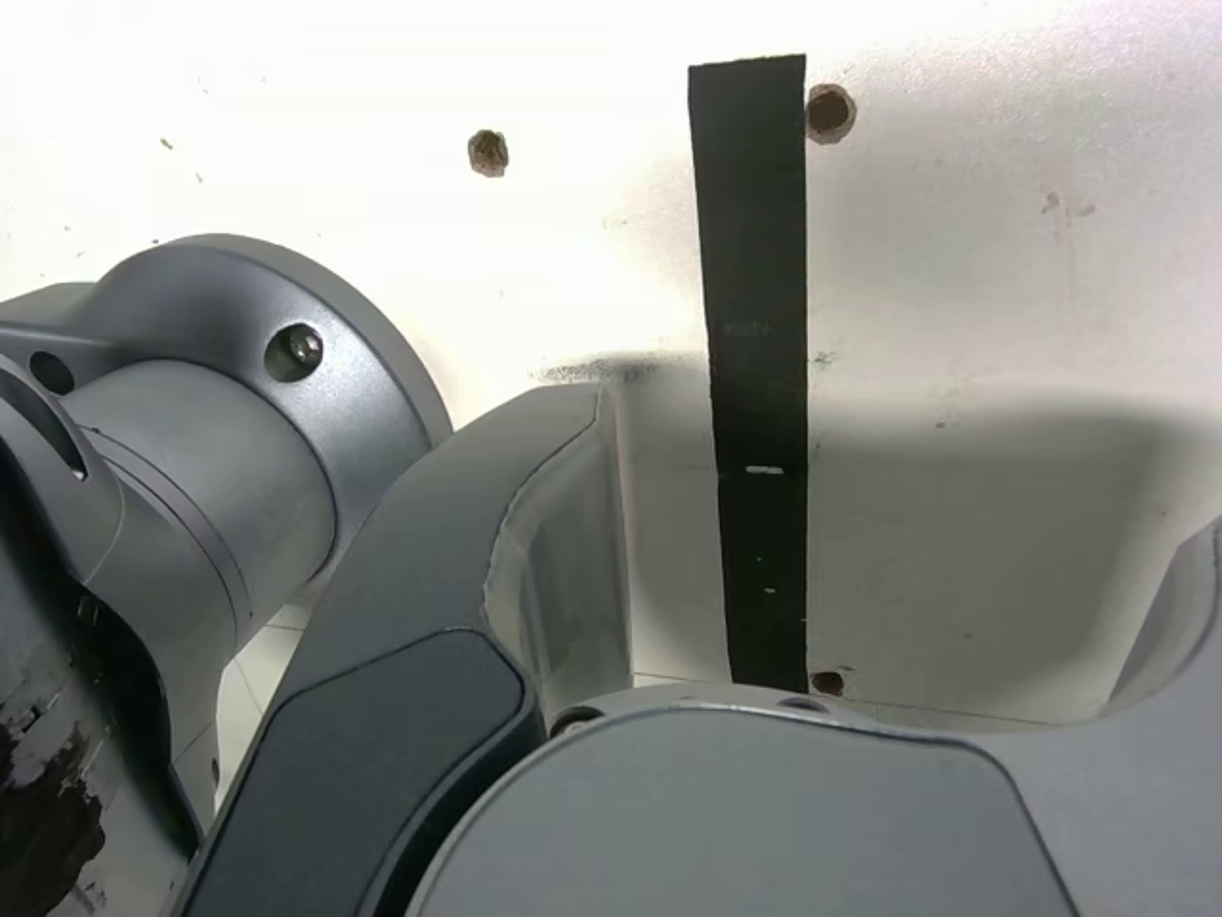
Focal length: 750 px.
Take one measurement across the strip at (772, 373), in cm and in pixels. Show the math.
Real span ≈ 1.9 cm
Edge pixels: (711, 374), (806, 373)
Apparent span = √((806 − 711)² + (374 − 373)²) = 95 px
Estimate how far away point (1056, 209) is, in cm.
12.5
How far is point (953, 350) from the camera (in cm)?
14.1
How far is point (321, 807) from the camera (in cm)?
6.3
